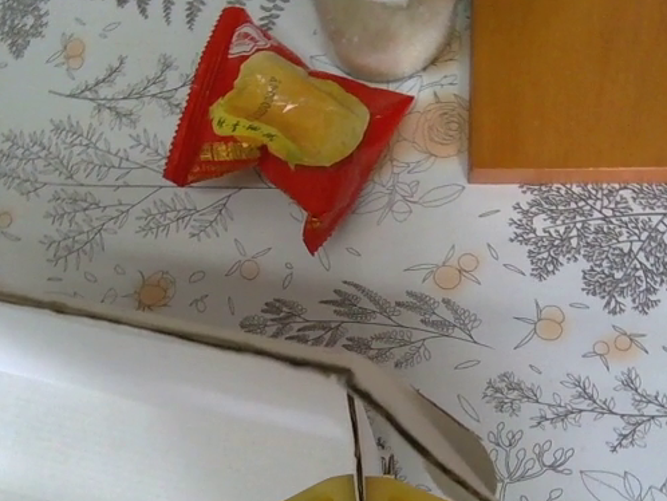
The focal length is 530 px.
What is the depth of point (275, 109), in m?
0.210
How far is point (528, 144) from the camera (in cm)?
21.1
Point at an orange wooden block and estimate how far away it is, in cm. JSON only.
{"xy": [619, 79], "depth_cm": 20.8}
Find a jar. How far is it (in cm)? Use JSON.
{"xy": [385, 26], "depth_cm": 20.5}
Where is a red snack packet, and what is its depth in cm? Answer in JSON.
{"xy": [281, 119], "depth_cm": 20.8}
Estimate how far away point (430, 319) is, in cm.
22.8
